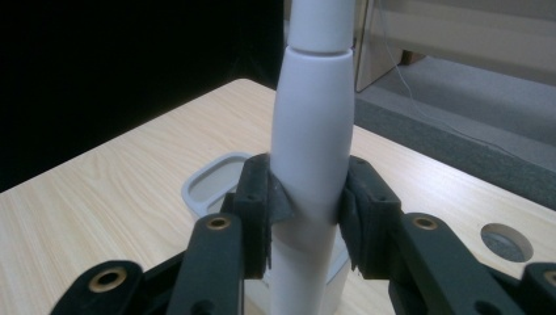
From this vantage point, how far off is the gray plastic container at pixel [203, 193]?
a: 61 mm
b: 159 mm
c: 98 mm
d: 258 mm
d
